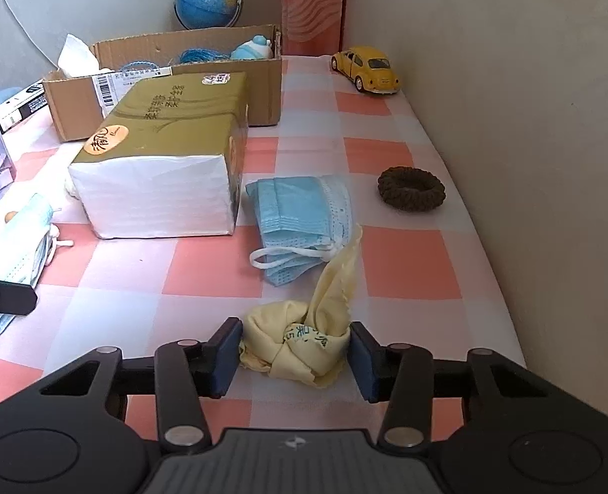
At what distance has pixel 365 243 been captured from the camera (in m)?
0.221

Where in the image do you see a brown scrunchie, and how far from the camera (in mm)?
(410, 187), 256 mm

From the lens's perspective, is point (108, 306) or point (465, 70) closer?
point (108, 306)

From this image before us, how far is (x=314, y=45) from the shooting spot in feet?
2.699

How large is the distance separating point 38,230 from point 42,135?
233 millimetres

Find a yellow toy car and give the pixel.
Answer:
(367,68)

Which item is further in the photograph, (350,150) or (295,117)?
(295,117)

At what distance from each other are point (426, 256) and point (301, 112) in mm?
204

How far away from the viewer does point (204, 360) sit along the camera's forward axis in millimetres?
96

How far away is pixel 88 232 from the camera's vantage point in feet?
0.731

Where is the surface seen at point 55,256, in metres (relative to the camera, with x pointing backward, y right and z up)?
(-0.206, -0.163, -0.007)

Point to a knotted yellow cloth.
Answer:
(302, 340)

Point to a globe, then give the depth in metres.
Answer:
(207, 1), 0.891 metres

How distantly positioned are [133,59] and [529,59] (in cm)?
40.7

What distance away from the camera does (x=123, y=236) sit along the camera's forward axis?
21.7cm

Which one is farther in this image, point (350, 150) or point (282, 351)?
point (350, 150)

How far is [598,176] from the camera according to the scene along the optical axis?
127 millimetres

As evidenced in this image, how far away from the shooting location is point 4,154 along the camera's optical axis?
254 millimetres

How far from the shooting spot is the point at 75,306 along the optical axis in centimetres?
18.1

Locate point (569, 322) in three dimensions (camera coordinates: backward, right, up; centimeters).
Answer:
(-14.6, 12.9, -3.7)

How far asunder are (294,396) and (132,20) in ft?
4.600
